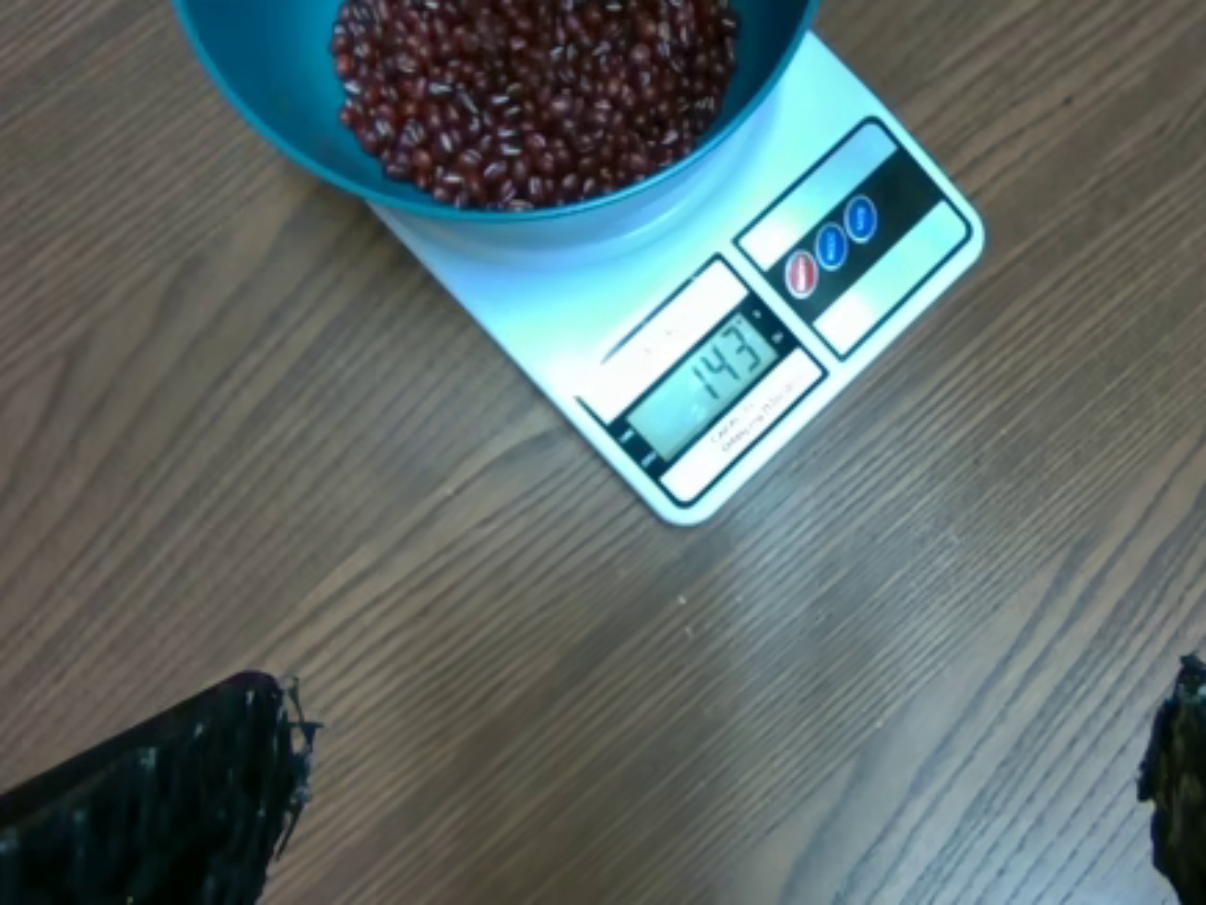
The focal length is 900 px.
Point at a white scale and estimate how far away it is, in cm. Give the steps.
Position in the image: (690, 308)
Edge pixels: (530, 374), (850, 76)
Apparent size = √((850 - 530)² + (374 - 76)²) = 437 px
Actual size ≈ 14.9 cm
Distance = focal length · actual size / apparent size = 900 · 14.9 / 437 = 30.7 cm
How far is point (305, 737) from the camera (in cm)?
29.4
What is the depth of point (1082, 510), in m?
0.321
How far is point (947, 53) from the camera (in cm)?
33.7
